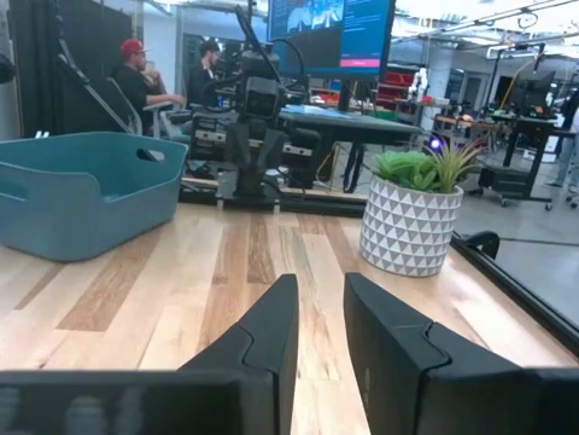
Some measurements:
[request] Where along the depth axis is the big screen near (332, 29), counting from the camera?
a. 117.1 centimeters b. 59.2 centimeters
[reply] a. 117.1 centimeters
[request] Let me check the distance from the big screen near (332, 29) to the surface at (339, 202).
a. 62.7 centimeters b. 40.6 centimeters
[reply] a. 62.7 centimeters
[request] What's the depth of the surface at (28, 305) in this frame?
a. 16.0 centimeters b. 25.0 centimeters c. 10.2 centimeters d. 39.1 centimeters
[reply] d. 39.1 centimeters
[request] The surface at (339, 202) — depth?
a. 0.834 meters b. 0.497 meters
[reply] a. 0.834 meters
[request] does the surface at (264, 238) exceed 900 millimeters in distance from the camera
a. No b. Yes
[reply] a. No
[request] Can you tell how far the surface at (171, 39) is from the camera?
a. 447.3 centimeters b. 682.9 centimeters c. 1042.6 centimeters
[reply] a. 447.3 centimeters
